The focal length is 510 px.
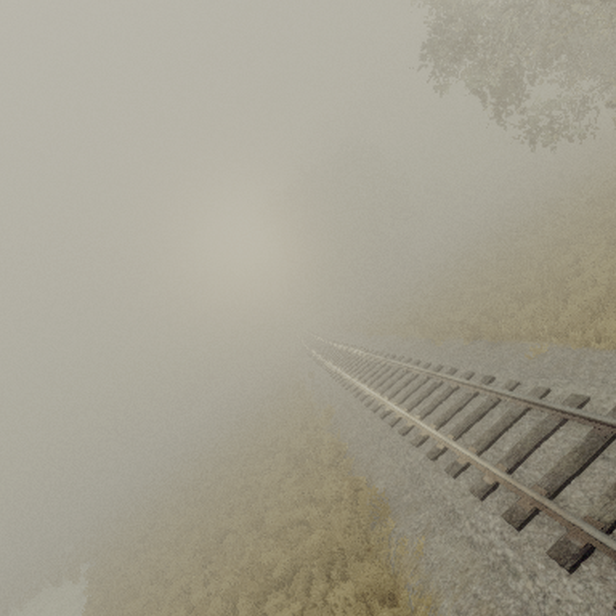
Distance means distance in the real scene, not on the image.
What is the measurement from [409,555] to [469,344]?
917 centimetres

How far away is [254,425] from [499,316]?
20928 millimetres

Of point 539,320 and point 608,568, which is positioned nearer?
point 608,568

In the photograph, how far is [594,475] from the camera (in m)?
6.90

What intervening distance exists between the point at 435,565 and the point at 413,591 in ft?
1.93

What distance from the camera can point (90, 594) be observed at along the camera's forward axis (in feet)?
83.9

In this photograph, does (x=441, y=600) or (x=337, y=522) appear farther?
(x=337, y=522)

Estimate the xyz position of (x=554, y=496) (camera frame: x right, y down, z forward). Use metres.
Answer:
(3.40, 2.55, 7.10)

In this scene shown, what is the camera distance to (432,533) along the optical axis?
8854 mm

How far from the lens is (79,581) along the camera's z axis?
108 ft

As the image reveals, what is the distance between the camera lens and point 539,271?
19003 mm

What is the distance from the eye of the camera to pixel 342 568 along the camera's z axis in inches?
419

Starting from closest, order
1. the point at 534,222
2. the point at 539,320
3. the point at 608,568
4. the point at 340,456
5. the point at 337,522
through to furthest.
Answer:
the point at 608,568 → the point at 337,522 → the point at 539,320 → the point at 340,456 → the point at 534,222

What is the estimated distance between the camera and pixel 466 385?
1284 centimetres

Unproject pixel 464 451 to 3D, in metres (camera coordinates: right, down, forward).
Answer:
(2.92, 2.61, 9.57)

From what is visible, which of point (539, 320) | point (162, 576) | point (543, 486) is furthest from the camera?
point (162, 576)

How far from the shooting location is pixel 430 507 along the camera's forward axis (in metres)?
9.59

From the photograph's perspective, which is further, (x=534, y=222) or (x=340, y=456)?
(x=534, y=222)

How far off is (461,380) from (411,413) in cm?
202
